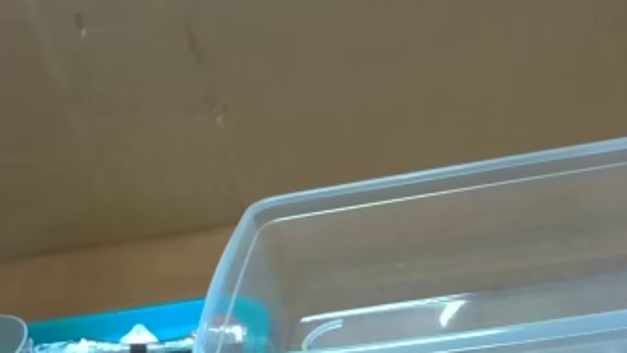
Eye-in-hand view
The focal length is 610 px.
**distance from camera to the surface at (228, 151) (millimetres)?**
624 millimetres

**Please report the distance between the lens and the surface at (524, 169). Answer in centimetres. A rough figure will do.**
41 centimetres

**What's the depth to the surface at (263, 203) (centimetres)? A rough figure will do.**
42 centimetres

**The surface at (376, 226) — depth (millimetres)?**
422 millimetres

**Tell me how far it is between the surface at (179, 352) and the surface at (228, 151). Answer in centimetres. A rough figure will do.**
27 centimetres

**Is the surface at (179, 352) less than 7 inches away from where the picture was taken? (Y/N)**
N

